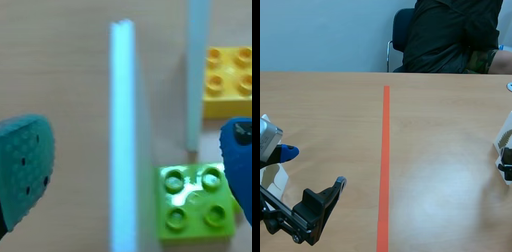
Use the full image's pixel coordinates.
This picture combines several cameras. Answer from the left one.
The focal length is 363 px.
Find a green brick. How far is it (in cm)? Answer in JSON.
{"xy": [193, 201], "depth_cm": 16.0}
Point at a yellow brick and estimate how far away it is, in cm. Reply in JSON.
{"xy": [232, 74], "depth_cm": 18.2}
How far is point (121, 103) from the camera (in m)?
0.090
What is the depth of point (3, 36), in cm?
23.8
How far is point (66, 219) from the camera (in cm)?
18.1
